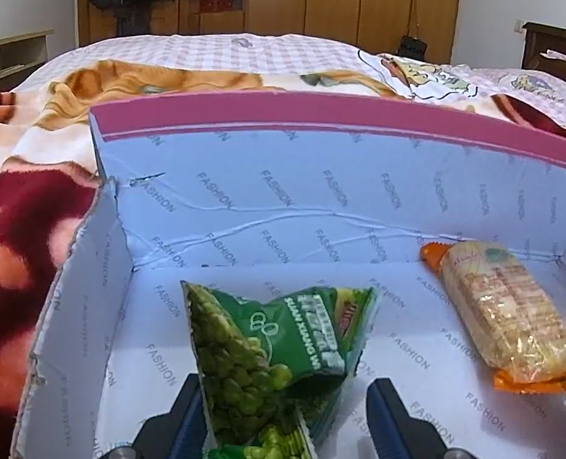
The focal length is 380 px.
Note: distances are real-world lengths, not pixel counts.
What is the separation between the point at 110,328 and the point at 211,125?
0.094 m

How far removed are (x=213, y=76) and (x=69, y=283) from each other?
21.40 inches

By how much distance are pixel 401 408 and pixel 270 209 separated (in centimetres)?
10.9

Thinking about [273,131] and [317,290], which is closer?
[317,290]

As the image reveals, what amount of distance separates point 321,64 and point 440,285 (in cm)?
64.4

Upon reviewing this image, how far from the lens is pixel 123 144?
0.142 m

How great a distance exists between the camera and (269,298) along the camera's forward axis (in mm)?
173

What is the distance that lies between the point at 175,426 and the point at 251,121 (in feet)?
0.369

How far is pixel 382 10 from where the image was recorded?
2.399 metres

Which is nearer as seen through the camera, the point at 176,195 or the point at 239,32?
the point at 176,195

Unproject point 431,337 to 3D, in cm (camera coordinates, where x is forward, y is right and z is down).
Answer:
(15.9, 6.9, 4.8)

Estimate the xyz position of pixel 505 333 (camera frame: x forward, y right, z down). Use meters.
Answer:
(0.133, 0.093, 0.040)

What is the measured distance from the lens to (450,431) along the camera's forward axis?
12.1 centimetres

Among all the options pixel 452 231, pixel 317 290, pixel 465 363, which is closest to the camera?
pixel 317 290

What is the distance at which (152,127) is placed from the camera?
0.460 feet

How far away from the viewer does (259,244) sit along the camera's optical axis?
0.186 metres

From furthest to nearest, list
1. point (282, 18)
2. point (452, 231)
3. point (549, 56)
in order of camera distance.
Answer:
point (282, 18) → point (549, 56) → point (452, 231)

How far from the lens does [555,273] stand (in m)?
0.204

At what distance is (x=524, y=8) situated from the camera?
5.528 ft

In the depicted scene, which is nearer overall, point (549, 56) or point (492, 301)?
point (492, 301)

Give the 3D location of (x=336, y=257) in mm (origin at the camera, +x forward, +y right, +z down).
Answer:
(195, 28, 14)

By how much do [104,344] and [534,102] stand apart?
3.674ft

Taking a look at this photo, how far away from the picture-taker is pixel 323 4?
2.356 metres
